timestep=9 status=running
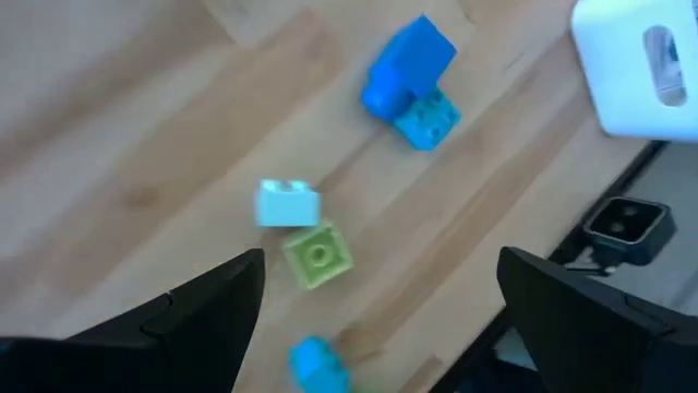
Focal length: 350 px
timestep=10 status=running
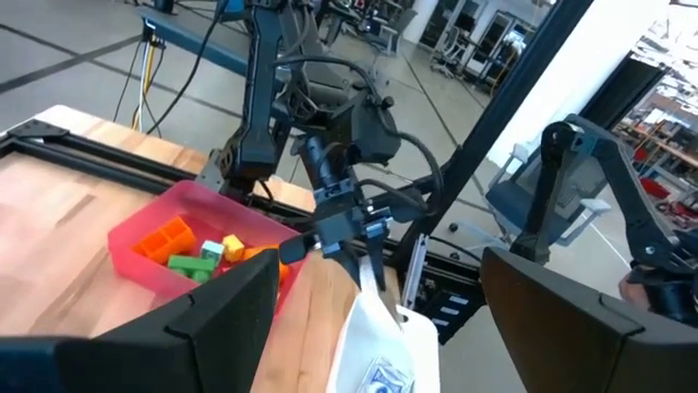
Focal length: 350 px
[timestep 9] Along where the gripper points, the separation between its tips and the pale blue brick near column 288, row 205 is 8.8 cm.
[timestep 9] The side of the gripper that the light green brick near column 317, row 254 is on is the left.
